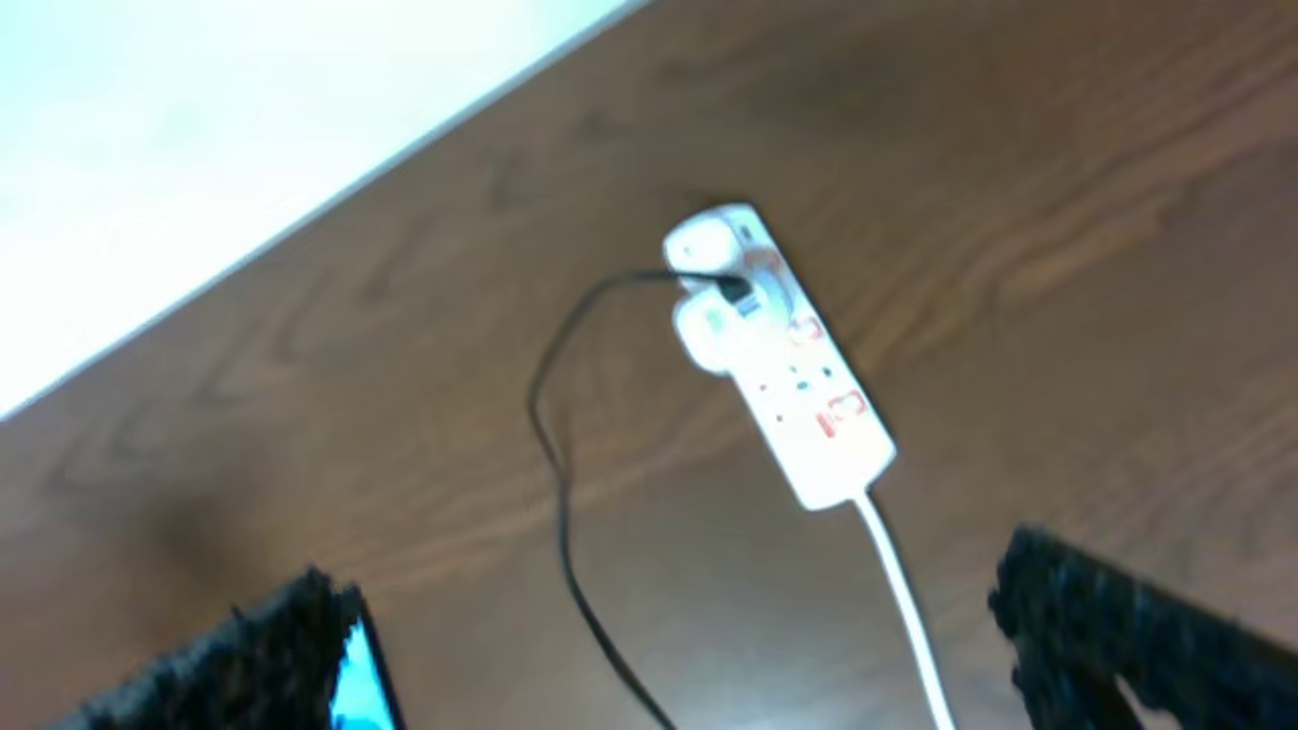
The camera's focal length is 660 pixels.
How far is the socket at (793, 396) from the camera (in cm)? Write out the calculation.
Real span ≈ 21.0 cm
Opposite edges: (684, 221), (855, 496)
Apparent span = √((855 - 684)² + (496 - 221)²) = 324 px
Distance = focal length × real span / apparent span = 660 × 21.0 / 324 = 42.8 cm
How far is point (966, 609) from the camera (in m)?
0.386
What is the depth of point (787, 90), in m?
0.479
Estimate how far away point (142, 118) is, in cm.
45.2
